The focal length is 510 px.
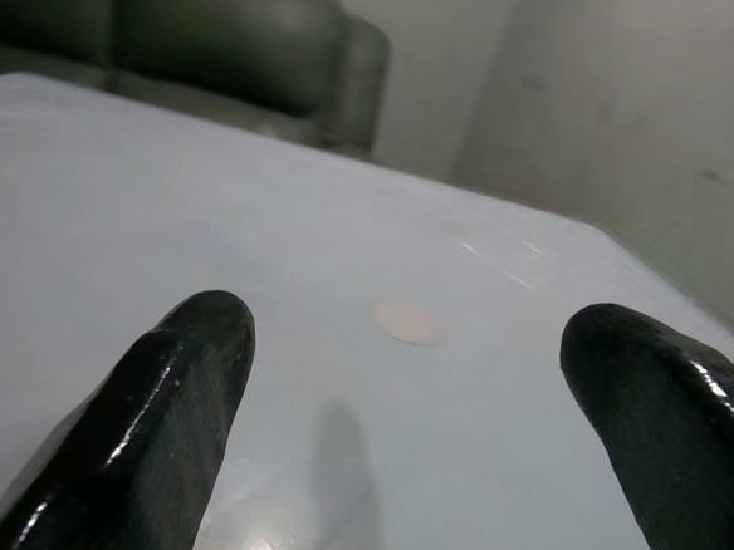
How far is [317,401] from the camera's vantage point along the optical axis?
0.685 feet

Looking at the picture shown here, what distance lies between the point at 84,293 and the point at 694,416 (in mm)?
234

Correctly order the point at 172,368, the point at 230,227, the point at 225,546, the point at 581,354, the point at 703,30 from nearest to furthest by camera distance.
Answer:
the point at 172,368, the point at 581,354, the point at 225,546, the point at 230,227, the point at 703,30

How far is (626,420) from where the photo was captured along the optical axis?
8.0cm

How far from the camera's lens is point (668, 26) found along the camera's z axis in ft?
2.962

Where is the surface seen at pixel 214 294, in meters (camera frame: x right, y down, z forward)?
(-0.029, 0.004, 0.097)

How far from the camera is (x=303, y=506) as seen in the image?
0.532ft

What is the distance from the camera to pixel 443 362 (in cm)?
26.8

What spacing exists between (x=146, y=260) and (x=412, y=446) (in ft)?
0.555

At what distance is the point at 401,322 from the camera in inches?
11.54

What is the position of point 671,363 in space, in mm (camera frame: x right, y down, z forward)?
(43, 13, 71)

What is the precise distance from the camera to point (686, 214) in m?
0.822

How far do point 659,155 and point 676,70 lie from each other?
0.485ft

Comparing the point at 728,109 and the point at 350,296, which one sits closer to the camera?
the point at 350,296

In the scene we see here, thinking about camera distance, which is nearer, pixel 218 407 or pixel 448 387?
pixel 218 407

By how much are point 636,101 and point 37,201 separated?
990 mm

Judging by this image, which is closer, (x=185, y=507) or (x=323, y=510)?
(x=185, y=507)

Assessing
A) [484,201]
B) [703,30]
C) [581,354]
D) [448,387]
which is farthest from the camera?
[703,30]

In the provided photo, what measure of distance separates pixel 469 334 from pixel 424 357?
0.168 ft

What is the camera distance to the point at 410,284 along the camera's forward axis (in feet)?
1.137

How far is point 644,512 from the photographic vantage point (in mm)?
76

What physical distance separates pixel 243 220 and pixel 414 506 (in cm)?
24.4

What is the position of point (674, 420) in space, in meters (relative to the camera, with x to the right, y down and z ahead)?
(0.042, 0.020, 0.069)
